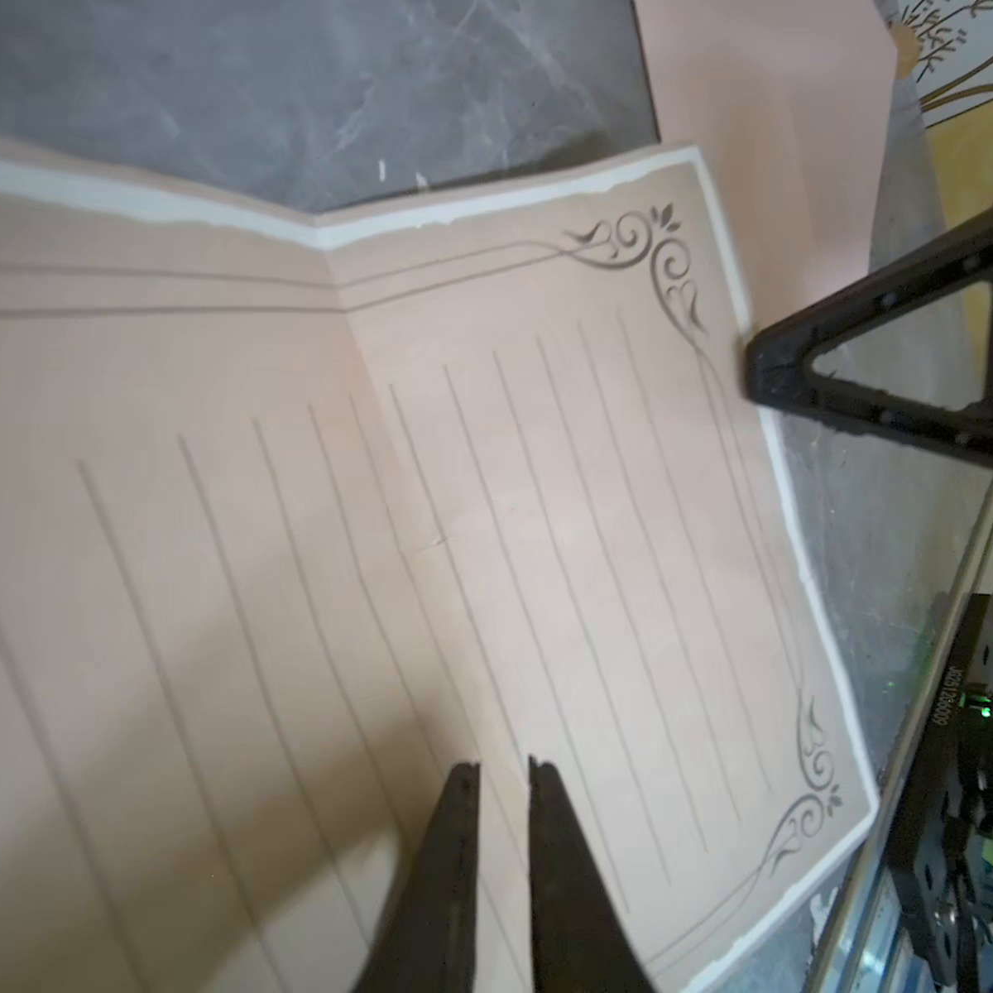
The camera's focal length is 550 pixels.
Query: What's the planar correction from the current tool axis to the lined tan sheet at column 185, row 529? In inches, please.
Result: left: 1.8 inches, then up: 1.8 inches
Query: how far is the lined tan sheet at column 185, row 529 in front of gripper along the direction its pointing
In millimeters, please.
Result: 8 millimeters
